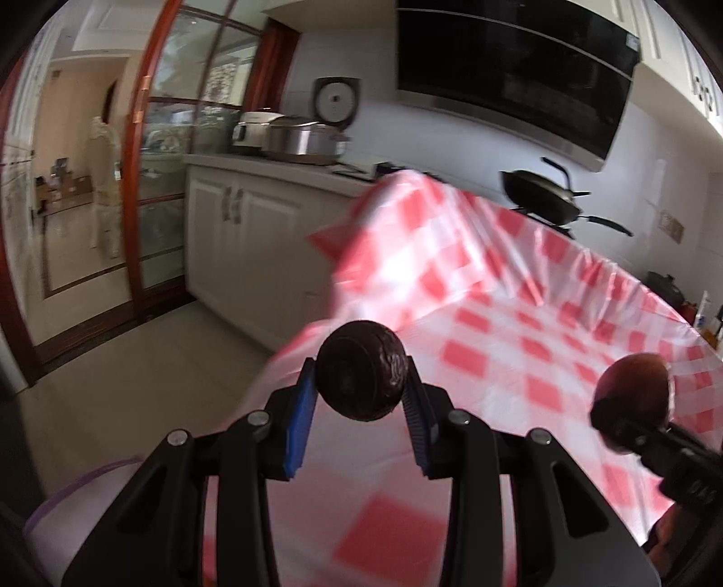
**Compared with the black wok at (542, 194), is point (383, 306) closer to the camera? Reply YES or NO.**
YES

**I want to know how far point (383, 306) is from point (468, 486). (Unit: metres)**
roughly 0.24m

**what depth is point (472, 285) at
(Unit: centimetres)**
Close to 48cm.

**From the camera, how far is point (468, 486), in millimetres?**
Estimated at 49mm.

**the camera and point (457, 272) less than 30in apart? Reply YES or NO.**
YES

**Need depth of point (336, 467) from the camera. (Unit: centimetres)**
Point (336, 467) sits about 16cm away.

